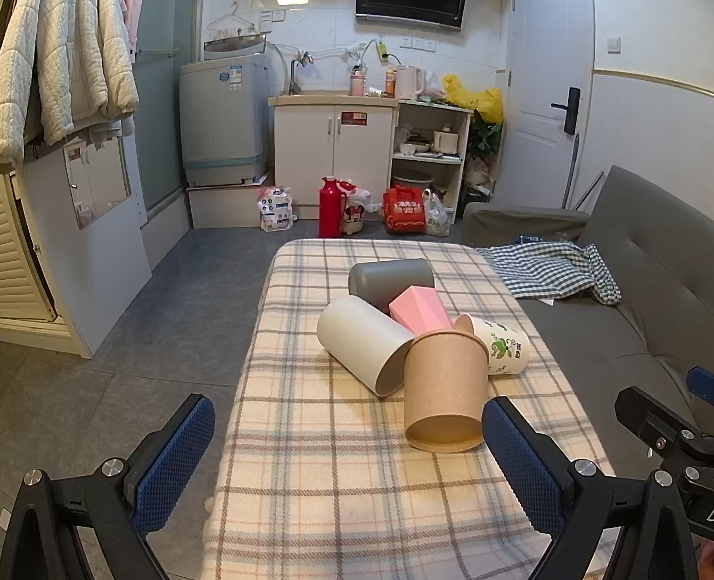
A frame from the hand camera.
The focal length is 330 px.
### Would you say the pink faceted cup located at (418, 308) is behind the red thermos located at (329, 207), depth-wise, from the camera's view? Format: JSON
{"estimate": false}

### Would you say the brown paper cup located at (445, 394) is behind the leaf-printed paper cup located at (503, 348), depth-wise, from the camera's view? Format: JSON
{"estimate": false}

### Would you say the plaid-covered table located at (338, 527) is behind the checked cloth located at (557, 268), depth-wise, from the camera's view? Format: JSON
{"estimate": false}

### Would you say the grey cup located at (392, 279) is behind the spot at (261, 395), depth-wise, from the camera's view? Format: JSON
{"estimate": true}

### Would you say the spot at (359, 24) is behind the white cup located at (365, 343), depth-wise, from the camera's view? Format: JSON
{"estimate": true}

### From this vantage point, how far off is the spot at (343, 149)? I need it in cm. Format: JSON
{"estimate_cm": 183.1}

